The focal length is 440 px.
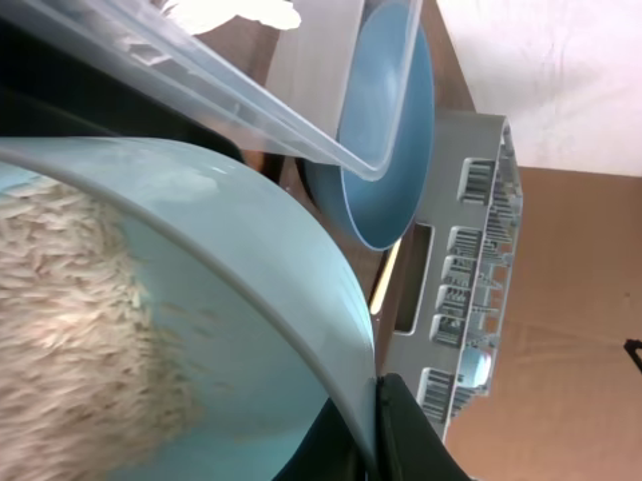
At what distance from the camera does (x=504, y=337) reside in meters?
1.084

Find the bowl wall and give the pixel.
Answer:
[256,267]

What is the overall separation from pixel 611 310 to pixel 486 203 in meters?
0.677

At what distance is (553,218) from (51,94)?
1.131m

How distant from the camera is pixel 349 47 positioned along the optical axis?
0.250m

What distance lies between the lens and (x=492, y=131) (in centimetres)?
56.5

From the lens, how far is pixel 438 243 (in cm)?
57.1

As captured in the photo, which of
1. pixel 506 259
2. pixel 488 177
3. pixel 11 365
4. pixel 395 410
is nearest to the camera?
pixel 395 410

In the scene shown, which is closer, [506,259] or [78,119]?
[78,119]

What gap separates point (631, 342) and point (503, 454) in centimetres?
63.6

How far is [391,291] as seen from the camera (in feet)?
1.754

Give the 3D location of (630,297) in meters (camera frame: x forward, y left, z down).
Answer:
(0.960, -0.739, 0.136)

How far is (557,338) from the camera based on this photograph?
1.024m

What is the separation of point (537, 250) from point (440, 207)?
641mm

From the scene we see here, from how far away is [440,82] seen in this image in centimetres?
62.3

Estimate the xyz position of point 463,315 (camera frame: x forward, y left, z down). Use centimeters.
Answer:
(54.4, -18.4, 9.7)

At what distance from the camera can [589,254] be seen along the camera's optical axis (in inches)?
39.98

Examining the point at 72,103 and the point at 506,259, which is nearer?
the point at 72,103
